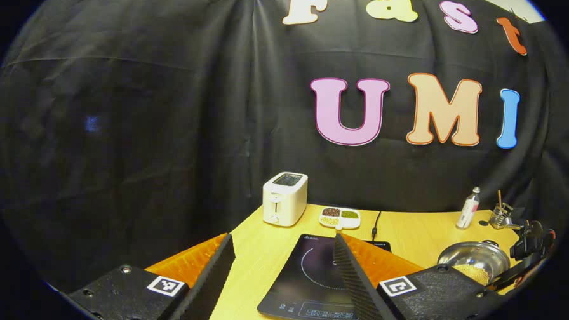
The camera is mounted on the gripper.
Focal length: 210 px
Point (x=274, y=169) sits 945 mm from the camera.
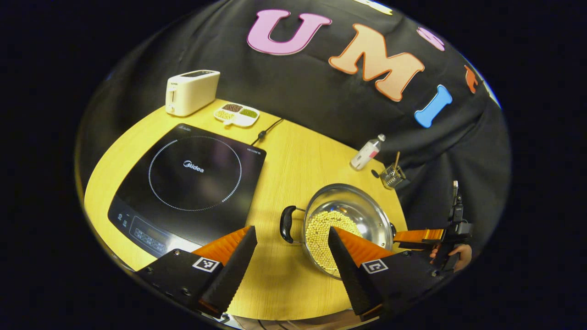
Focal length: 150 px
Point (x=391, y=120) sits 515 mm from the camera.
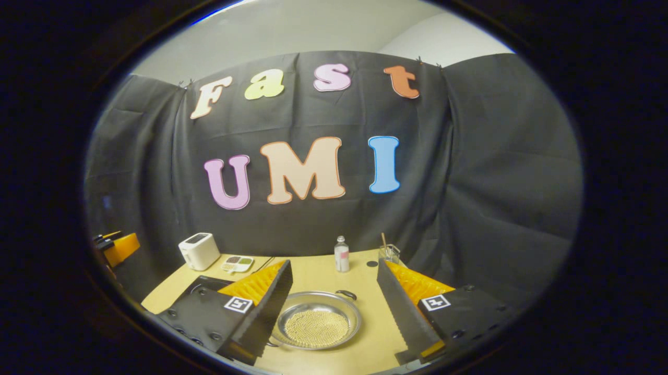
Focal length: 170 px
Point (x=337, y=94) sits 745 mm from the camera.
